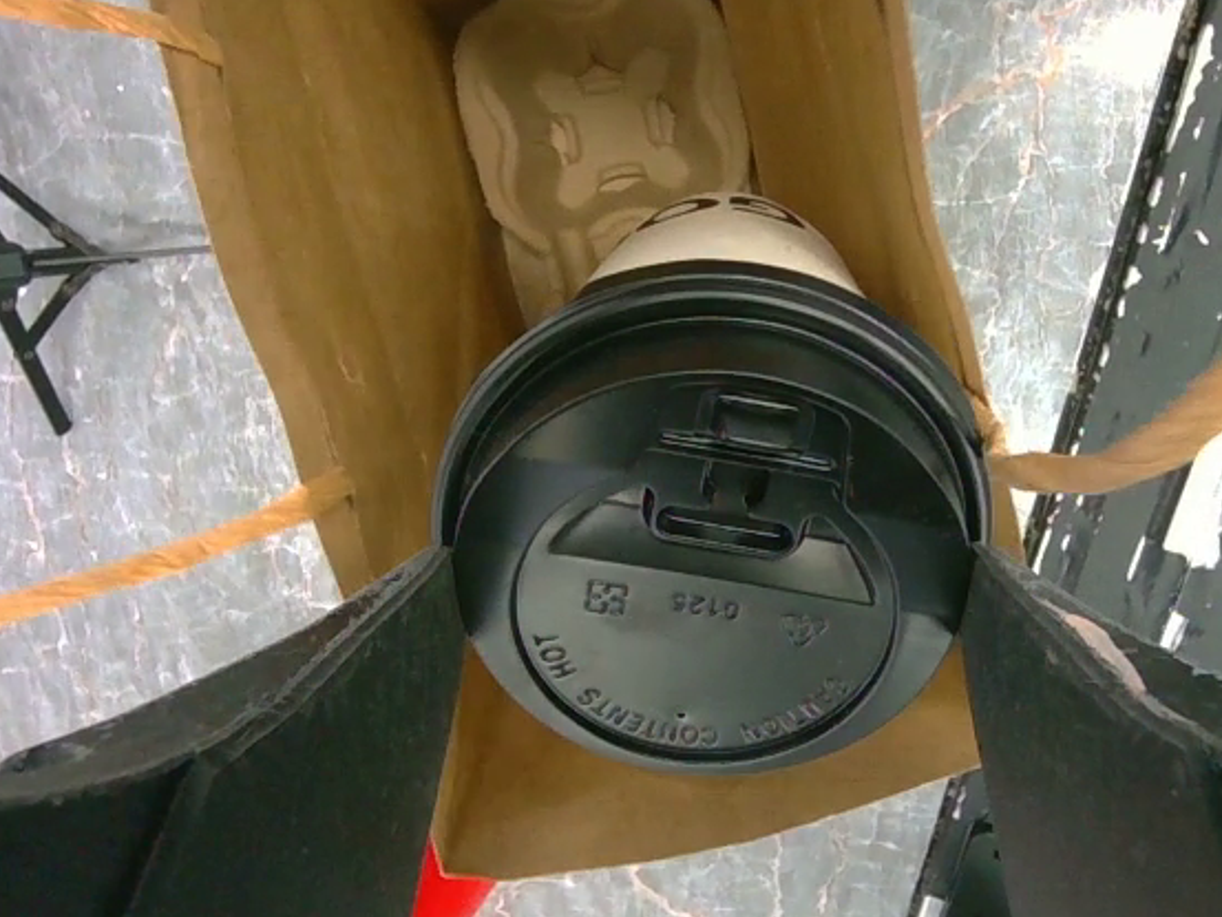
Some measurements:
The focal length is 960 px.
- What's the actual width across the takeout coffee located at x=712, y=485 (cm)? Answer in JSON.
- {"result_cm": 8.3}
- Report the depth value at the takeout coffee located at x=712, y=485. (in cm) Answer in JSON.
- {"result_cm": 13.3}
